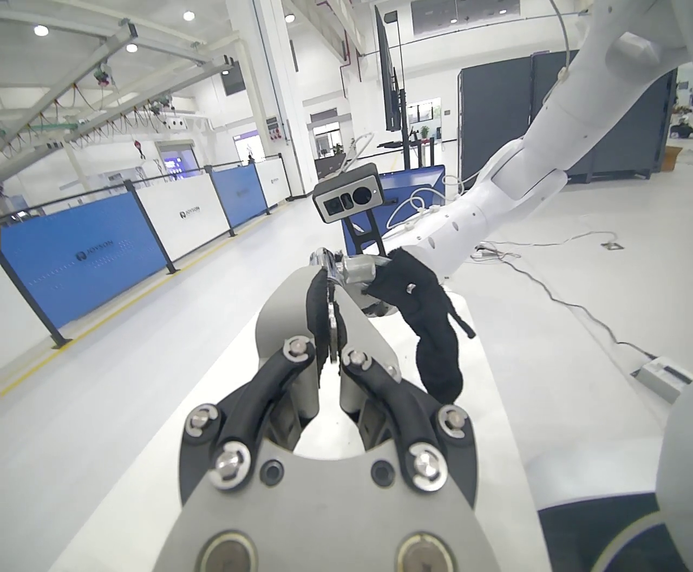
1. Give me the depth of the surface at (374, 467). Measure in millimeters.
I'd say 62 mm.
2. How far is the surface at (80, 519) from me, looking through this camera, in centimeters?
It's about 87.7 cm away.
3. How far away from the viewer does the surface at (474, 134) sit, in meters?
It's roughly 2.970 m from the lens.
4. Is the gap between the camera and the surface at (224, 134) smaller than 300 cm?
Nope
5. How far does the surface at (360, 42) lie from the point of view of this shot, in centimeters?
That's 552.4 cm.
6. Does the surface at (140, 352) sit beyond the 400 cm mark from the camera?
Nope
